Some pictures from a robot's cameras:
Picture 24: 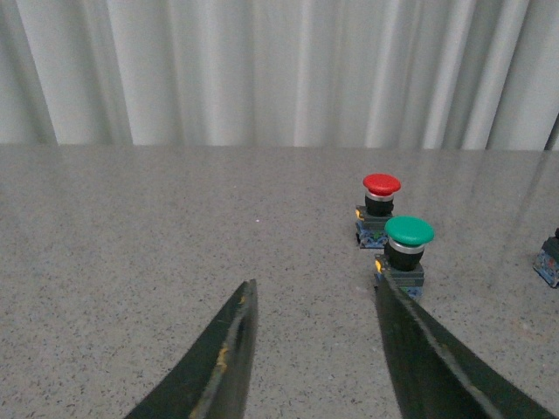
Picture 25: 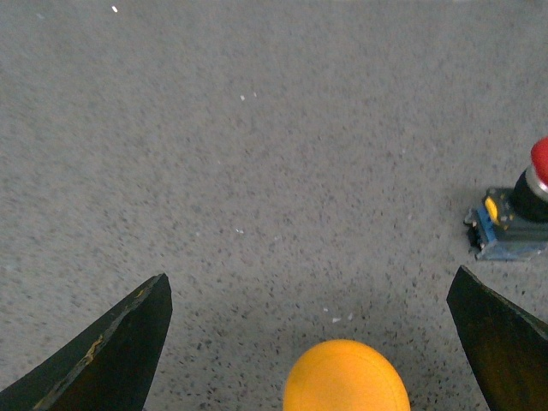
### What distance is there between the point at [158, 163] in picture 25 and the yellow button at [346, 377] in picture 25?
20.4 cm

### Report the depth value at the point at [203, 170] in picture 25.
25.0 cm

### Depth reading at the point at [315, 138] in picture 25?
26.8 cm

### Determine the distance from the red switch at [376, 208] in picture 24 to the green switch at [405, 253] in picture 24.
9.0 cm

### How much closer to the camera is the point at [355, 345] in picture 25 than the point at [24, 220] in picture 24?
31.8 cm

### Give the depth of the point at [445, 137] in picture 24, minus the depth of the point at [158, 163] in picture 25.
43.4 cm

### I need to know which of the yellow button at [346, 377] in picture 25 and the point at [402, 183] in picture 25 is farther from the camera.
the point at [402, 183] in picture 25

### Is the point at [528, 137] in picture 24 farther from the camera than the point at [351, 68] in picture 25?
yes

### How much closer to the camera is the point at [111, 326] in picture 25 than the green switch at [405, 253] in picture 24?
20.1 cm

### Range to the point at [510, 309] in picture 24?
30.3 cm

